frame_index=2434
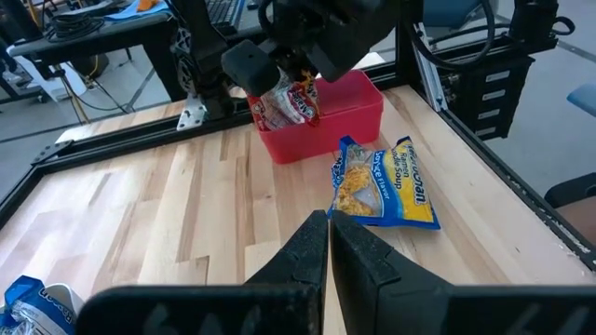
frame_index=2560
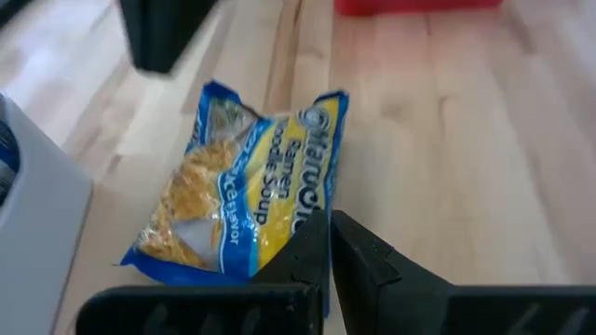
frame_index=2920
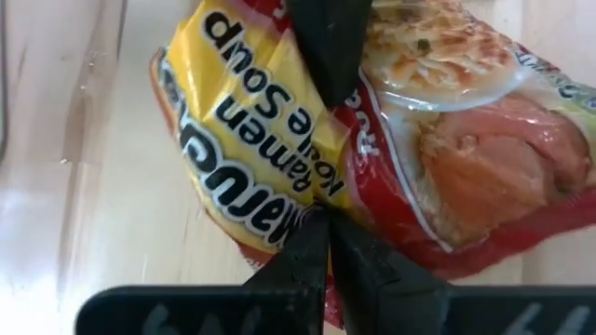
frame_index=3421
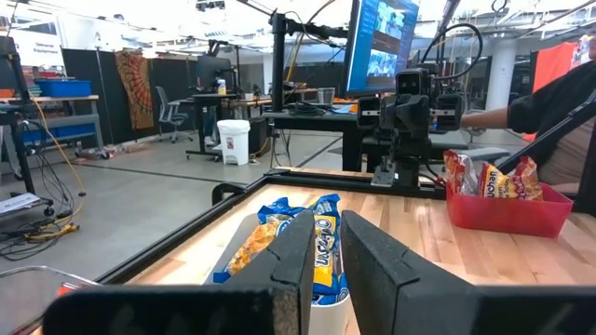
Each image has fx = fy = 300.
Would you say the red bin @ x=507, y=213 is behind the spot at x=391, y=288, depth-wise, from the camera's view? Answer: yes
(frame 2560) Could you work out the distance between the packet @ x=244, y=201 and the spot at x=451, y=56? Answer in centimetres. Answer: 22.4
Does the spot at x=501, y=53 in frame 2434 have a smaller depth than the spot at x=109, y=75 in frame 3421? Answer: yes
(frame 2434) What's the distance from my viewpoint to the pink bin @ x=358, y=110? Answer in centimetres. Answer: 41.5
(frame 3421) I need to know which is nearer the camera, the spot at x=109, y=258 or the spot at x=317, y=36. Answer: spot at x=317, y=36
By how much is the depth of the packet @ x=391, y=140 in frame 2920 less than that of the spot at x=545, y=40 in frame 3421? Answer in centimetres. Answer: 448.8
